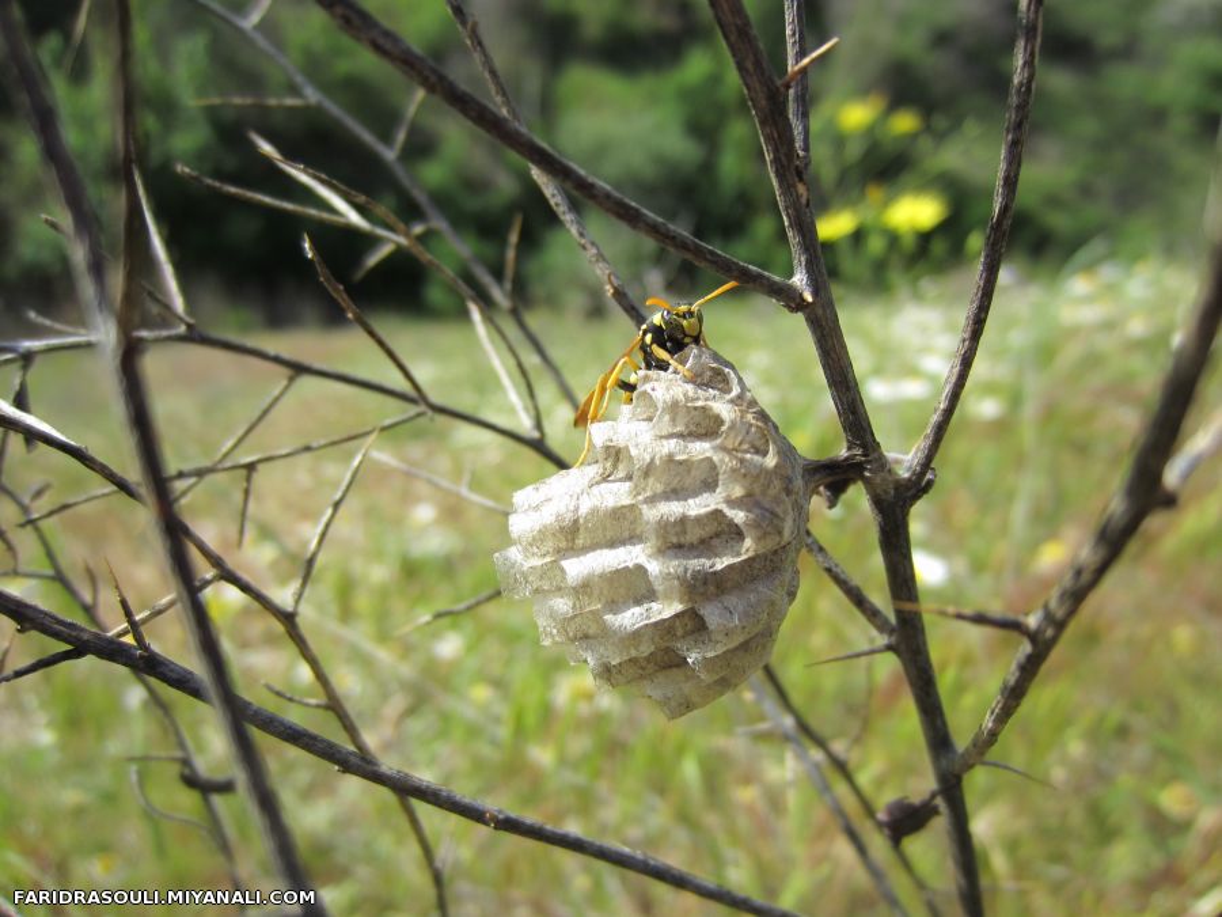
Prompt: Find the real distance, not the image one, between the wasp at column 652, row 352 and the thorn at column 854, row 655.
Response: That's roughly 0.037 m.

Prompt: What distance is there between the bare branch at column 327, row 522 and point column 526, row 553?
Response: Looks like 0.025 m.

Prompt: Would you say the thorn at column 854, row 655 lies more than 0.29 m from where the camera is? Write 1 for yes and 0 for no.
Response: 0

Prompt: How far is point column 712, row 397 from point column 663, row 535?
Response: It's about 0.014 m.

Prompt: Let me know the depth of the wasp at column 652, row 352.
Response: Maybe 0.127 m.

